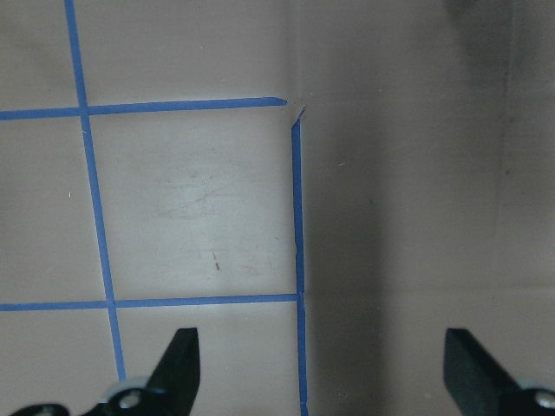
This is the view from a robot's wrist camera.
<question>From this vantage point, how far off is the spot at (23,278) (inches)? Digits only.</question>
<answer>19.3</answer>
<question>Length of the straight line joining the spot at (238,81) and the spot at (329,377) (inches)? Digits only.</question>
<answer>15.2</answer>
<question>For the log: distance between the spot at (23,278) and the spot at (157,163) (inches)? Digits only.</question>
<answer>8.8</answer>
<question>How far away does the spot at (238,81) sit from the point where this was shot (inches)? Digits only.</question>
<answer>17.4</answer>
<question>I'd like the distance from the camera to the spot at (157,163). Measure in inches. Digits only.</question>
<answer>18.2</answer>
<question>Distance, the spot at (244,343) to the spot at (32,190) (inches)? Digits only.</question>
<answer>12.4</answer>
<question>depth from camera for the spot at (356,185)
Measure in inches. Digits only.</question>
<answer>18.4</answer>
